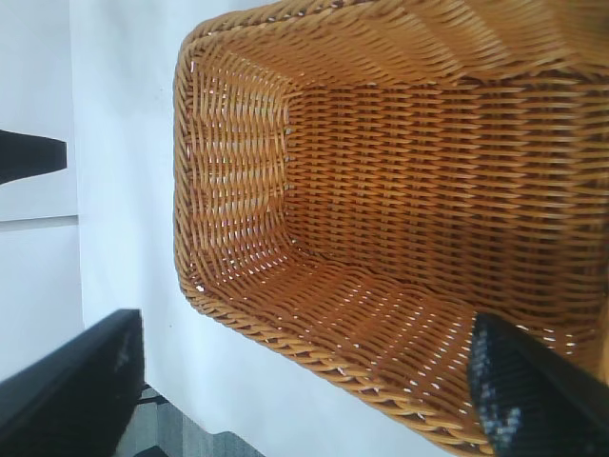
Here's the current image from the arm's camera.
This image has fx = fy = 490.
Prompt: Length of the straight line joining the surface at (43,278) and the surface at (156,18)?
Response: 476 millimeters

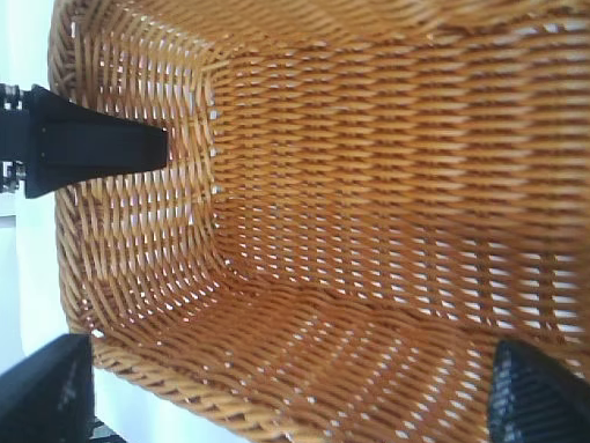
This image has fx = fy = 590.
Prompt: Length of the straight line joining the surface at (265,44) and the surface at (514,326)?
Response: 179 millimeters

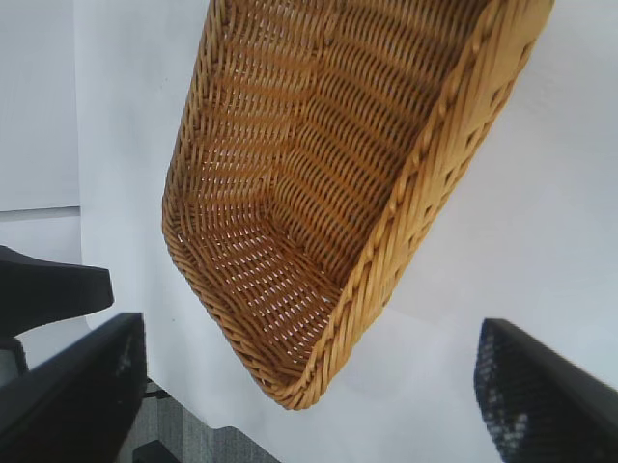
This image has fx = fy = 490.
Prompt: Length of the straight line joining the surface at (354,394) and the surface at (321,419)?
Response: 44 millimeters

